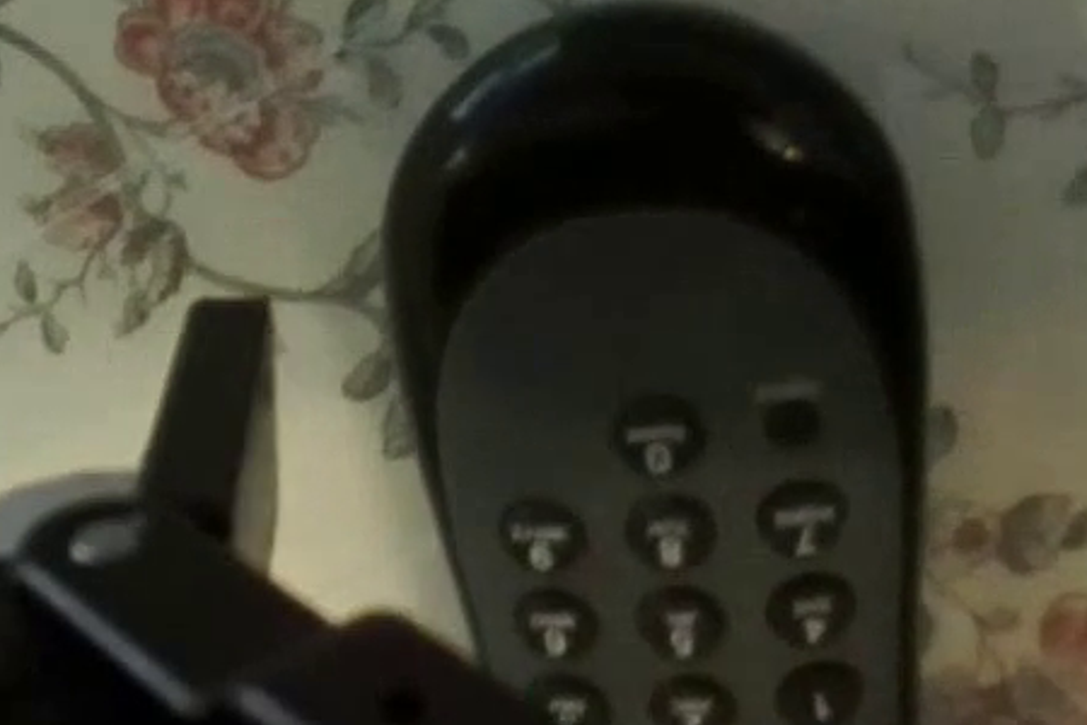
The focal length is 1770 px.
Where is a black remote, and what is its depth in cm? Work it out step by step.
Location: (648, 201)
Endpoints: (412, 404), (924, 350)
Span in pixels = √((924 - 412)² + (404 - 350)²) = 515 px
True span ≈ 5.0 cm
Depth = focal length · true span / span in pixels = 1770 · 5.0 / 515 = 17.2 cm
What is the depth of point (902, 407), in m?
0.17
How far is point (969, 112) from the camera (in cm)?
18.0
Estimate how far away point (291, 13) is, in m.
0.19
